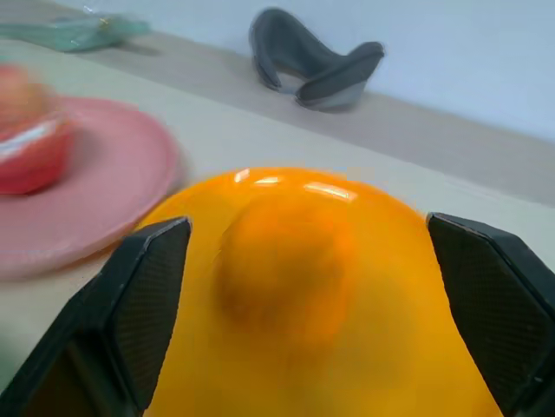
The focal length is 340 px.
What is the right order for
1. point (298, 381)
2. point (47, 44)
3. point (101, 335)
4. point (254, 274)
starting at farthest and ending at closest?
point (47, 44)
point (254, 274)
point (298, 381)
point (101, 335)

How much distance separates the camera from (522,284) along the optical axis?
63 millimetres

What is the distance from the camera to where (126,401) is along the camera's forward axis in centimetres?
6.4

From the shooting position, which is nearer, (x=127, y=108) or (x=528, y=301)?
(x=528, y=301)

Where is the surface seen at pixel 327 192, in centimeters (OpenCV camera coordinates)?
(4.0, -1.1, 25.4)

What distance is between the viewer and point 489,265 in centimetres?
7.2

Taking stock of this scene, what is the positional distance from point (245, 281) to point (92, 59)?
0.430m

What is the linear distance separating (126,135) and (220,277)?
172mm

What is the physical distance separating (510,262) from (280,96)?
1.333ft

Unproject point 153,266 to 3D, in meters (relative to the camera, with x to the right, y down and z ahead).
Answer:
(-0.026, 0.013, 0.073)

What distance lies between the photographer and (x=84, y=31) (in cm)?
48.3

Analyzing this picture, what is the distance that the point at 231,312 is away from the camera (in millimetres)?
161

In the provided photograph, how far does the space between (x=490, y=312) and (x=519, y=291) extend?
0.011 m

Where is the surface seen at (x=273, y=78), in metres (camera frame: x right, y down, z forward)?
(0.001, -0.171, 0.456)

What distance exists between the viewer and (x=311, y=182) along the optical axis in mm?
255

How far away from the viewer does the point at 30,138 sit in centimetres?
20.4

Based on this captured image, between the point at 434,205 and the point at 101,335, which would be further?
the point at 434,205

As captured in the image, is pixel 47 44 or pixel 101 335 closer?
pixel 101 335

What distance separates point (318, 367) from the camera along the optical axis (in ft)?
0.506

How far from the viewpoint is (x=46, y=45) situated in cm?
45.5

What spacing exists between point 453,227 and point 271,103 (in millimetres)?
365

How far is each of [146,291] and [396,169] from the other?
306 millimetres

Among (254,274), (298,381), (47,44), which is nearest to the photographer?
(298,381)
